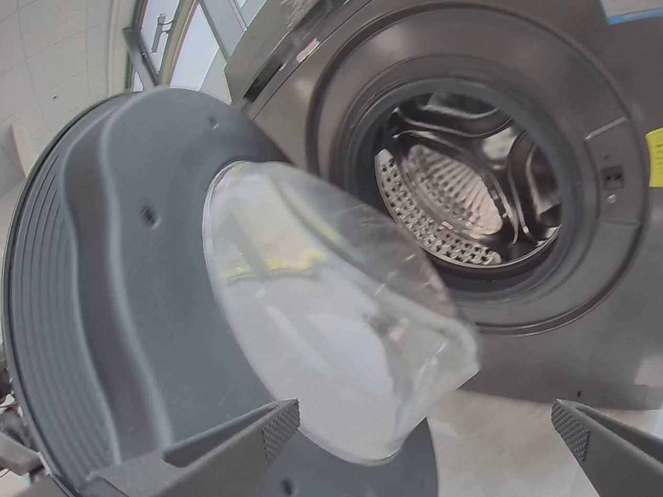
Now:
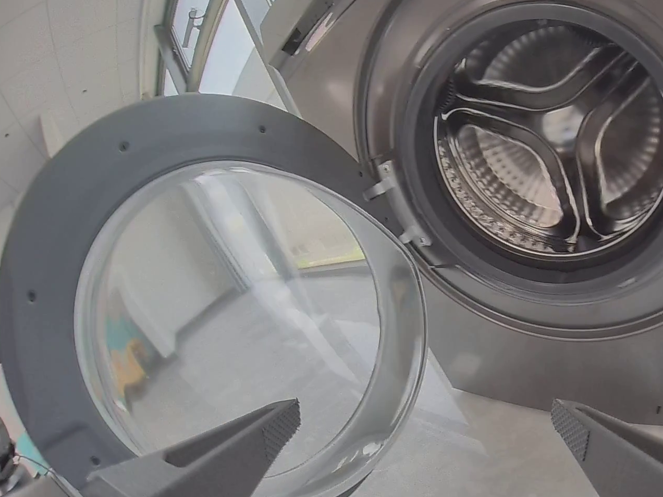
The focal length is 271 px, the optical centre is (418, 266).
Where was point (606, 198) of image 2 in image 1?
[539, 209]
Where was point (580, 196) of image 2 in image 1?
[516, 208]
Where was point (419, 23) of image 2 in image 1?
[351, 89]
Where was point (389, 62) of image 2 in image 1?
[331, 118]
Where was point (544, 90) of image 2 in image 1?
[480, 116]
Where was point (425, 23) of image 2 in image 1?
[355, 89]
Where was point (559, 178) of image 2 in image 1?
[496, 192]
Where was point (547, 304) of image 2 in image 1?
[471, 308]
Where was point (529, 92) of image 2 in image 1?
[466, 119]
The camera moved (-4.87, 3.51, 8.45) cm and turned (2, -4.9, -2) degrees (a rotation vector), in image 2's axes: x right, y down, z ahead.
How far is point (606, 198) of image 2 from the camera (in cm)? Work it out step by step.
In image 1: (539, 209)
Lens distortion: too large to triangulate
Estimated depth ≈ 45.5 cm
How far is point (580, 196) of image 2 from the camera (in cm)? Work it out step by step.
In image 1: (516, 208)
Lens distortion: too large to triangulate
Estimated depth ≈ 48.3 cm
